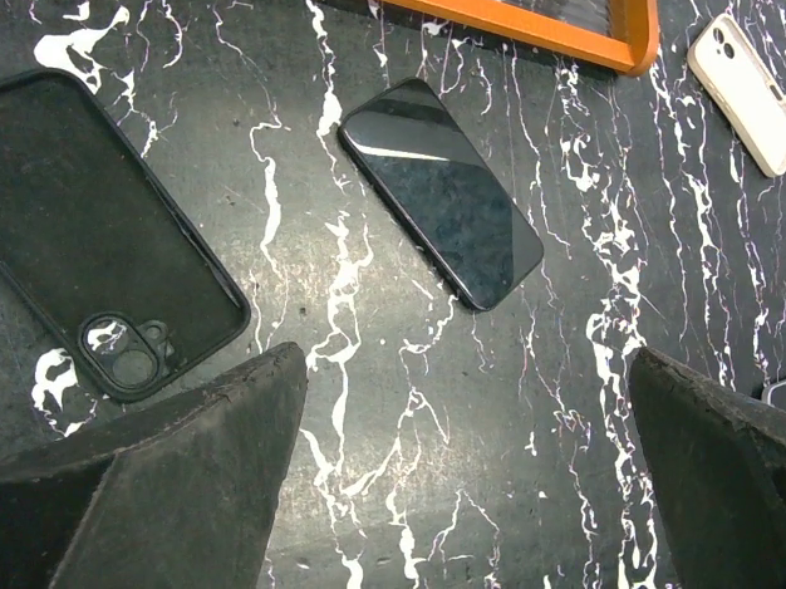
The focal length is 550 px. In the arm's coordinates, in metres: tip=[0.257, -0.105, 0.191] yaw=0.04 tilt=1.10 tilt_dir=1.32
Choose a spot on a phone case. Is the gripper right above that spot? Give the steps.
Phone case: pixel (68, 215)
Where the gripper would land: (314, 365)
Error right in the image ≈ -0.117 m
Error up in the image ≈ 0.069 m
Image right, in the arm's axes = (cos(yaw), sin(yaw)) = (cos(0.04), sin(0.04)) = (0.999, 0.040)
Image up, in the arm's axes = (-sin(yaw), cos(yaw)) = (-0.040, 0.999)
Move = error right × image right + error up × image up = -0.117 × (0.999, 0.040) + 0.069 × (-0.040, 0.999) = (-0.120, 0.064) m
New position = tip + move = (0.257, -0.105) + (-0.120, 0.064) = (0.137, -0.041) m
Length of the move = √((-0.120)² + 0.064²) = 0.136 m
Lined up (within 0.02 m)? 0.136 ≥ 0.02, so no
